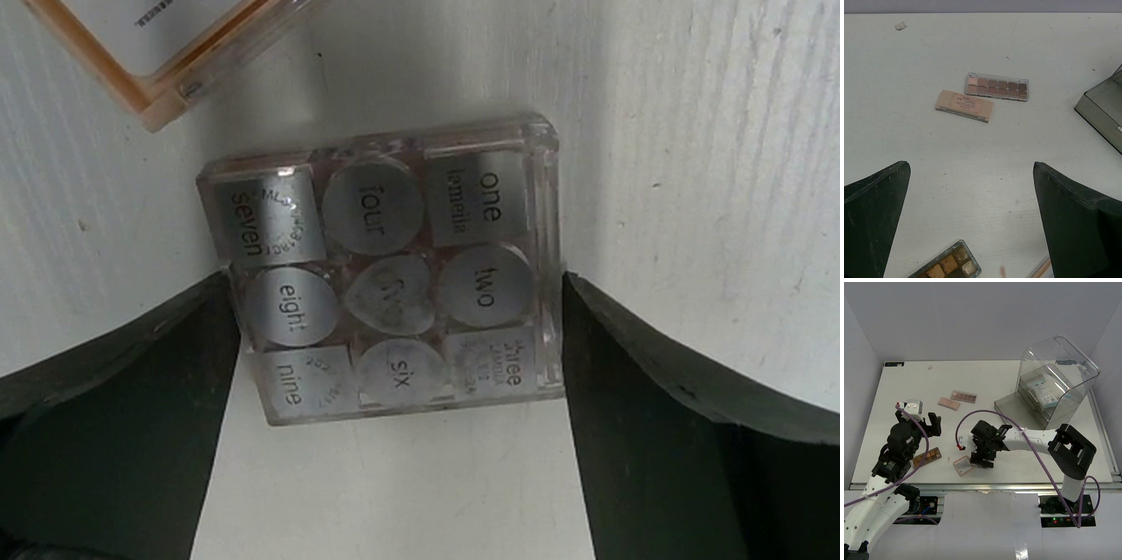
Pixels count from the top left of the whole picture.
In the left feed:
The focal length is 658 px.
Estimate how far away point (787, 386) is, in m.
0.164
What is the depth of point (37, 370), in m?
0.089
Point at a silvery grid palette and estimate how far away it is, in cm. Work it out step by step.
Location: (385, 275)
Opposite edges: (234, 292), (558, 254)
Apparent size = √((558 − 234)² + (292 − 254)²) = 326 px
Real size ≈ 6.9 cm
Depth = focal length × real size / apparent size = 658 × 6.9 / 326 = 13.9 cm
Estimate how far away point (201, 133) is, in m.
0.134
